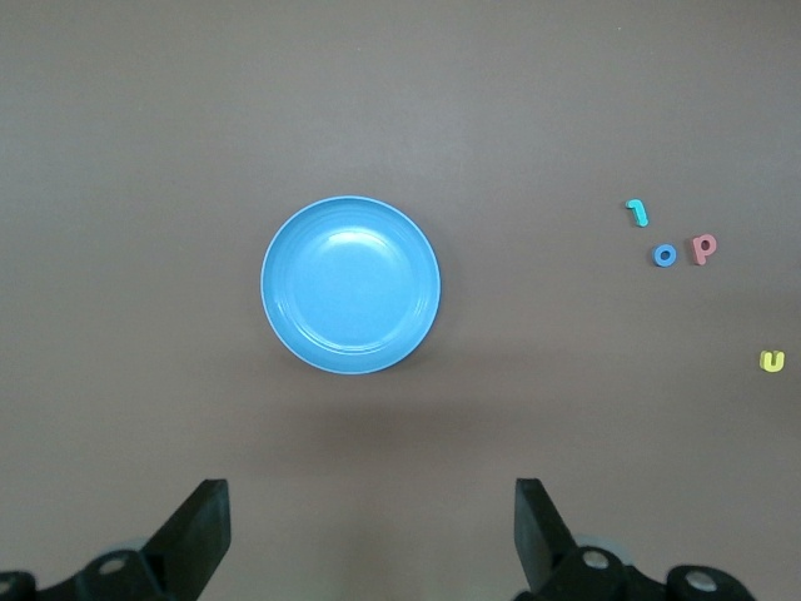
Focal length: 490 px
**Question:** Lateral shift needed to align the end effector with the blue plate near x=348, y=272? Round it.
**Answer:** left by 5 cm

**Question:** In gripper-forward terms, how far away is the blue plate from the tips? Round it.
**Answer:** 39 cm

